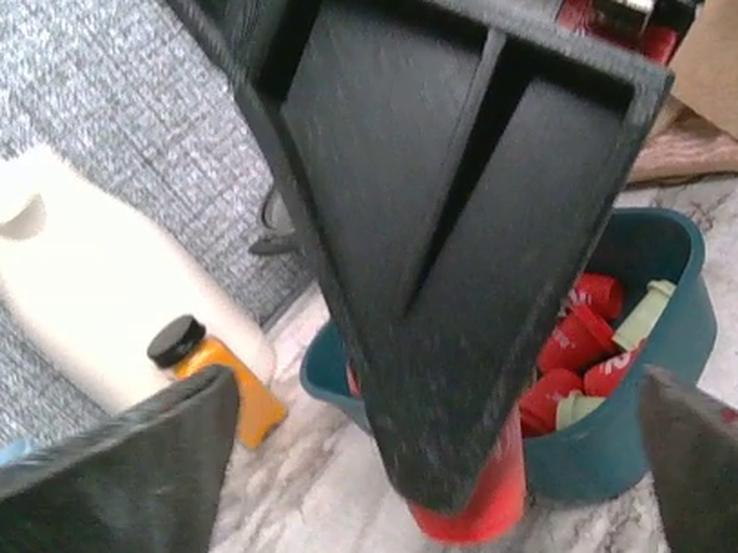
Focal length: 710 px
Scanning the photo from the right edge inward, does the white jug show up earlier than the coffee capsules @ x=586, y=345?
No.
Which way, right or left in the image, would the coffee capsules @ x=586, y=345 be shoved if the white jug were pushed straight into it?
Right.
